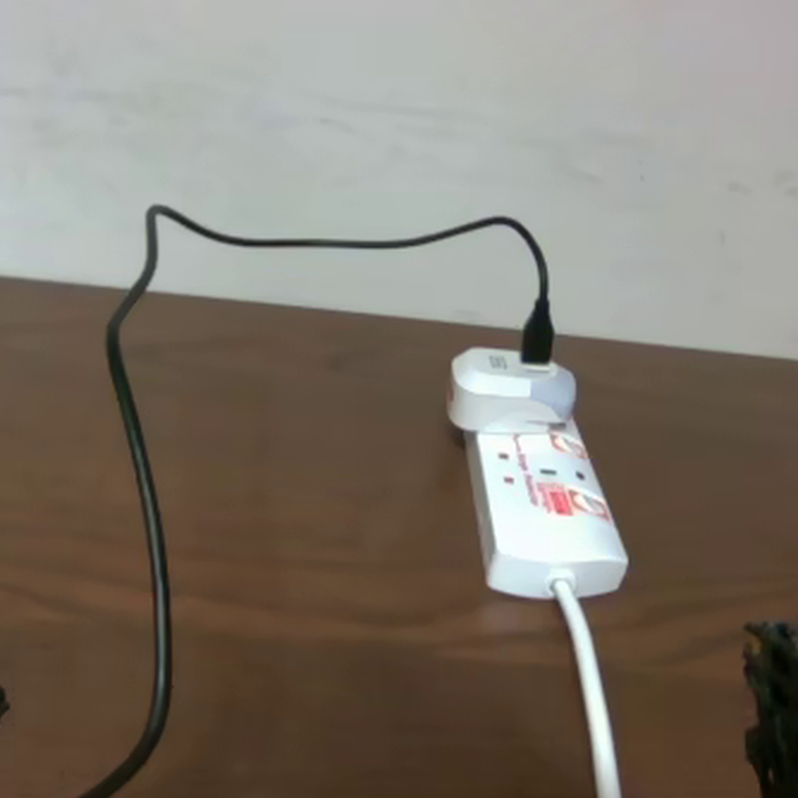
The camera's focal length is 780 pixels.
<question>Would a person facing the camera need to reach to their right to get the socket at (553, 517)?</question>
<answer>No.</answer>
<question>Poking the charger at (543, 316) so it moves toward the image's vertical centre line: right or left side?</question>
<answer>Right.</answer>
<question>If the image were mistakenly rotated 180 degrees, which side of centre would the charger at (543, 316) land on, left or right?</question>
<answer>Left.</answer>
